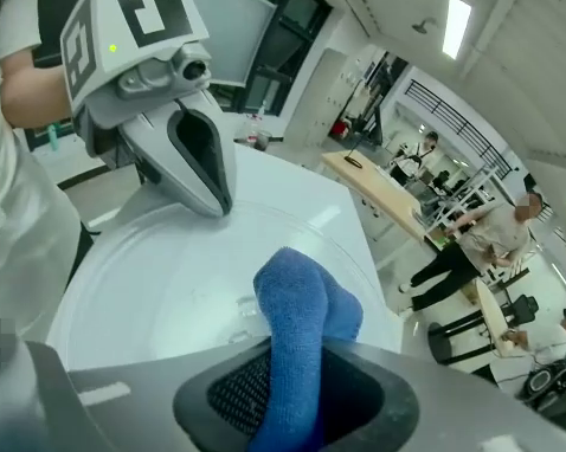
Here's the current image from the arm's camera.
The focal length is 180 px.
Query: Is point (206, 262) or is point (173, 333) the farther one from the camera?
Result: Point (206, 262)
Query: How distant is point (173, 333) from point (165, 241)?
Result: 7cm
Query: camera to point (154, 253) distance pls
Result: 13cm
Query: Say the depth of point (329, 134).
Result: 404cm
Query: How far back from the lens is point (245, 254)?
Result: 15cm
